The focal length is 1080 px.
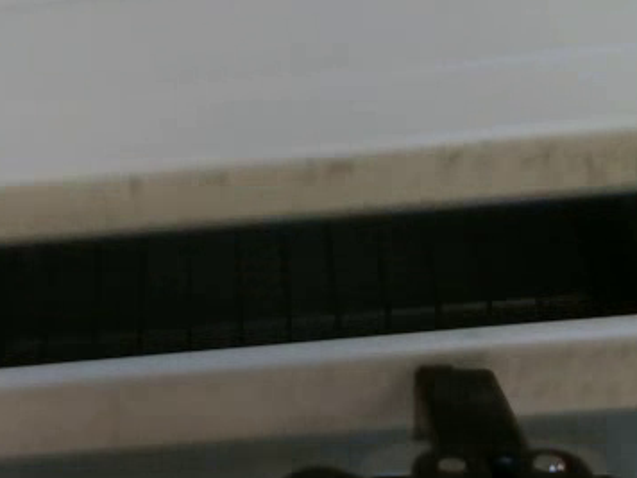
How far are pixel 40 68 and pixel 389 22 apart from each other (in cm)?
7.7

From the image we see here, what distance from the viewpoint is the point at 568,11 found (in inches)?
9.35

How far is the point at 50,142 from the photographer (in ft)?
0.73

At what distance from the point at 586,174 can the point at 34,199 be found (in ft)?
0.36

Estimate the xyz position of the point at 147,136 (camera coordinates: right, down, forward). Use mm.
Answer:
(-35, -21, 221)

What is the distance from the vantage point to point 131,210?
0.720ft

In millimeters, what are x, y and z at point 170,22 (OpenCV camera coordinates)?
(-33, -49, 243)

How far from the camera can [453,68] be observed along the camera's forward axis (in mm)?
228

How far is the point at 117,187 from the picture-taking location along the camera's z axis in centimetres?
21.6

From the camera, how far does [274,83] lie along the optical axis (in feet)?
0.75

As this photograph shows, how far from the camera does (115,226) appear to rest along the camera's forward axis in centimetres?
22.1

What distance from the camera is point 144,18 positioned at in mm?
245

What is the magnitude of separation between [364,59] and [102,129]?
5.7cm

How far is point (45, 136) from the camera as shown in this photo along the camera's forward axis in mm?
223

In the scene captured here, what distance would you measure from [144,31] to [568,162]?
0.10 meters

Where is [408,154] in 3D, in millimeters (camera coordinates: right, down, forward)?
(18, -17, 215)

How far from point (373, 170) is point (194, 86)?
4.4cm
